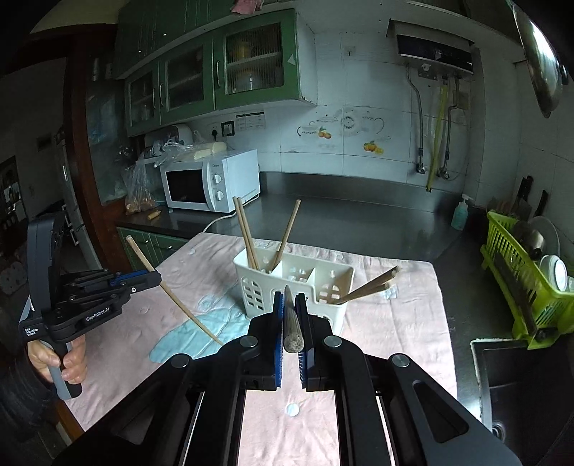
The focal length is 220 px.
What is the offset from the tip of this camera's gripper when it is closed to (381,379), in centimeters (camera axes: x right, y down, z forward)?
(3.3, 1.2, -6.5)

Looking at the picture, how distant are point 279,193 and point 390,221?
61.5 cm

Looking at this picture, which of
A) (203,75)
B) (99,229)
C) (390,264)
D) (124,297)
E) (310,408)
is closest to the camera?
(124,297)

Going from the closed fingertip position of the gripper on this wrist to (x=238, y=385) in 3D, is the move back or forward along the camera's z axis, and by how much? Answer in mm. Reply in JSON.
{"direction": "back", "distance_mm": 72}

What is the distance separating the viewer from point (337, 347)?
0.074m

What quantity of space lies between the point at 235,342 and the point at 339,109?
3.586 ft

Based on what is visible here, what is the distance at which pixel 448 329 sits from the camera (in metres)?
0.353

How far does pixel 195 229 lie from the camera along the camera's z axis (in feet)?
2.819

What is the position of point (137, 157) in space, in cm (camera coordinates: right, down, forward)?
(-102.5, -59.8, 118.7)

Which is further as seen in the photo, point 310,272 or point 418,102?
point 418,102

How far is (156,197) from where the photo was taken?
3.800 ft

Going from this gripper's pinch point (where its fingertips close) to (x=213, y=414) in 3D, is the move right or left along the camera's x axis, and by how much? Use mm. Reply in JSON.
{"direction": "left", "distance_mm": 21}

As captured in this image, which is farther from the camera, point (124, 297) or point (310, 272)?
point (310, 272)

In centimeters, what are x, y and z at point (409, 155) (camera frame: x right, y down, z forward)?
(59.1, -42.6, 87.6)

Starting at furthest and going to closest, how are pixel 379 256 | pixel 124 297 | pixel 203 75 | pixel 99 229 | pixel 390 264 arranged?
1. pixel 99 229
2. pixel 203 75
3. pixel 379 256
4. pixel 390 264
5. pixel 124 297

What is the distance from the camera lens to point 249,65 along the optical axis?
685 mm

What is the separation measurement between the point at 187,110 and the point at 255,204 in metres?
0.575

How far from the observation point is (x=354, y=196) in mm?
1062

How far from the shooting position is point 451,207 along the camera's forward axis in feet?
2.908

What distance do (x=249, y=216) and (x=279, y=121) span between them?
0.532 meters

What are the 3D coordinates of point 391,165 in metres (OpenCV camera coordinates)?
(0.511, -0.380, 0.939)

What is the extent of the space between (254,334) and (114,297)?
0.160 metres

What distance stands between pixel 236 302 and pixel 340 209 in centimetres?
67.5

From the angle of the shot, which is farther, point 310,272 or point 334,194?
point 334,194

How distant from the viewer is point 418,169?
0.869m

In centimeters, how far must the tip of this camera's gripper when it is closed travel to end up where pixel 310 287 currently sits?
18.6

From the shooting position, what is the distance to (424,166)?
867 millimetres
